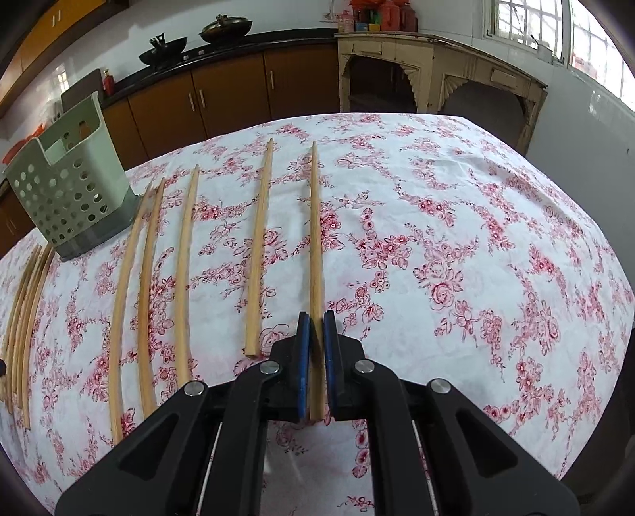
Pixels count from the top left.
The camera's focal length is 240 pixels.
Which would the camera see as farther away: the spot at pixel (x=330, y=226) or the cream sideboard at pixel (x=437, y=76)?

cream sideboard at pixel (x=437, y=76)

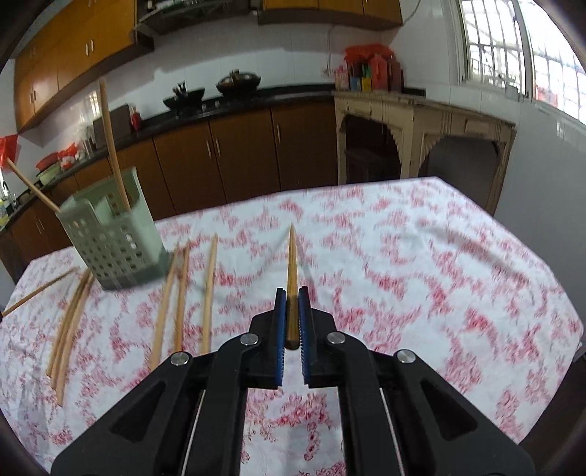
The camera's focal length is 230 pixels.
Which would the camera see as farther away: the cream wooden side table at pixel (x=421, y=139) or the spot at pixel (x=282, y=169)?

spot at pixel (x=282, y=169)

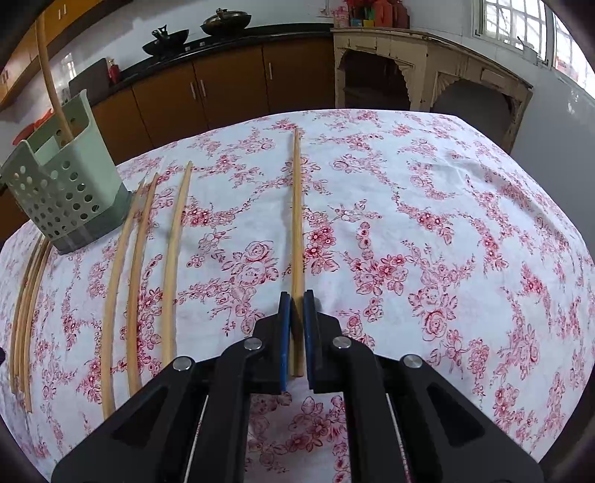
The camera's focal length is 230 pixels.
Which would the camera see as farther away: the worn white cupboard at pixel (x=428, y=71) or the single chopstick at pixel (x=296, y=208)?

worn white cupboard

